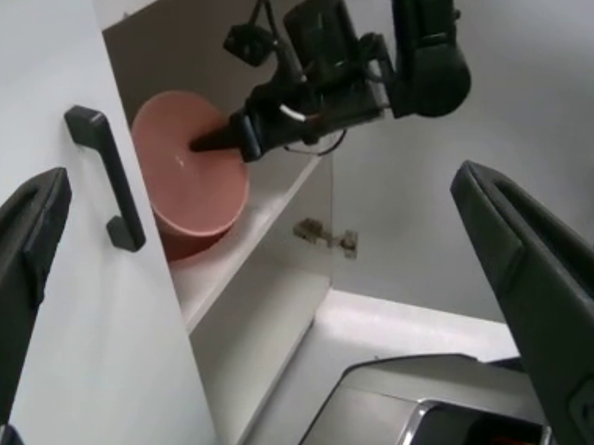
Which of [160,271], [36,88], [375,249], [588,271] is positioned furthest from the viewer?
[375,249]

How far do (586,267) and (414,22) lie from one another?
38.8 centimetres

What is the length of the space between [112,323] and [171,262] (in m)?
0.205

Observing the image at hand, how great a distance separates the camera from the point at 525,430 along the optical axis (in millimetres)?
601

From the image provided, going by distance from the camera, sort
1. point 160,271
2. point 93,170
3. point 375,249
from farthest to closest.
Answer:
point 375,249
point 160,271
point 93,170

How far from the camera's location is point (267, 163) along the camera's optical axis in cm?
68.5

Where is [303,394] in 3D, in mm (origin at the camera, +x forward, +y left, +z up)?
(878, -8, -290)

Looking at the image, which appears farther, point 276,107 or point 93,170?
point 276,107

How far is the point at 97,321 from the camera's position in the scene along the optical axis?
0.320 metres

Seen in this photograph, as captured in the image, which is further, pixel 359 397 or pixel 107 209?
pixel 359 397

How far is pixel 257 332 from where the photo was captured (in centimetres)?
82.2

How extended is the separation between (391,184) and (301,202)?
144mm

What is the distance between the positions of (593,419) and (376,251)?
29.84 inches

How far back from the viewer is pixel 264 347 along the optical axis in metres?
0.805

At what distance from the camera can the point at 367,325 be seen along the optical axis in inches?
39.09

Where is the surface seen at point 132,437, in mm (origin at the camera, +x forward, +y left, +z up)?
(394, 130, -171)

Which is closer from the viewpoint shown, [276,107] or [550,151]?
[276,107]

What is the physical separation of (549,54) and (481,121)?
10.3 centimetres

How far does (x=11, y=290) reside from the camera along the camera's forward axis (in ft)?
0.288

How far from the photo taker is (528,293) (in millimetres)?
107

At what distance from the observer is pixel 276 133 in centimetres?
51.6

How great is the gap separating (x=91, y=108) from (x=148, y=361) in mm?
214

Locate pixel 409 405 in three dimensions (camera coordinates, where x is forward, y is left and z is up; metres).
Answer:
(0.614, -0.127, -0.210)
